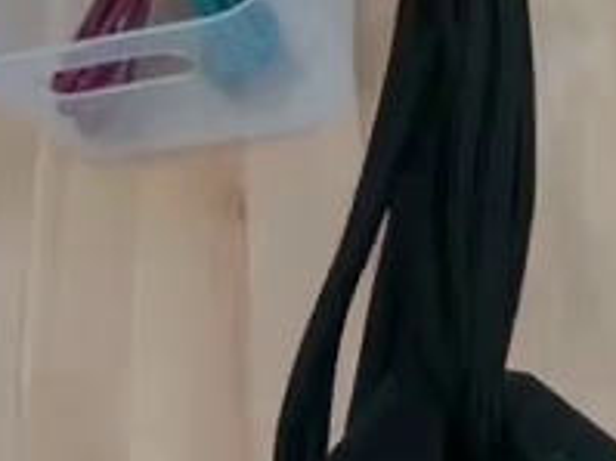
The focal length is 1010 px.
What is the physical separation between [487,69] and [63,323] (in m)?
0.30

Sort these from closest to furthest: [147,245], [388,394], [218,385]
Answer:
[388,394] → [218,385] → [147,245]

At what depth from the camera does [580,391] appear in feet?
0.99

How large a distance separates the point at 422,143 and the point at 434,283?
15 millimetres

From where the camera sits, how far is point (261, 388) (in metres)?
0.34

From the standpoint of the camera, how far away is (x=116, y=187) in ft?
1.31

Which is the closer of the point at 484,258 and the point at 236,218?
the point at 484,258

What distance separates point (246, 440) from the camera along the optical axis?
0.34 m

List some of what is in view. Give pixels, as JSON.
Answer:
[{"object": "clear tray", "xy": [270, 17]}]

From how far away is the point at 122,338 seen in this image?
0.37 meters

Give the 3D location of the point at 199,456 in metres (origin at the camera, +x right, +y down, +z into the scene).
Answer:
(-0.036, 0.076, 0.340)

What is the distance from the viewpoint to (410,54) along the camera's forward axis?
0.11m

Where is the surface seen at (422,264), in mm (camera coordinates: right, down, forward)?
(12, 4, 103)

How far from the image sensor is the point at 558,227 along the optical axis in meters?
0.33

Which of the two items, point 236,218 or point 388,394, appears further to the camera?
point 236,218

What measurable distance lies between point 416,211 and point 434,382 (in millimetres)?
18

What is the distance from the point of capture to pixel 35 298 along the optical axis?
393 mm

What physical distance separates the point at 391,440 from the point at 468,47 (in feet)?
0.14
